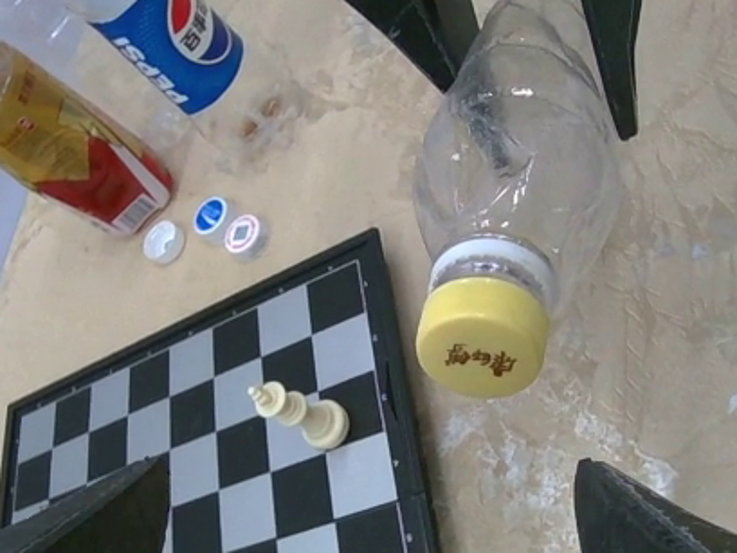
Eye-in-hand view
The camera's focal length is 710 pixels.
width (the yellow cap at (482,334))	3 cm
the yellow cap at (482,334) range from camera	15 cm
camera depth of the bottle at (2,103)	43 cm
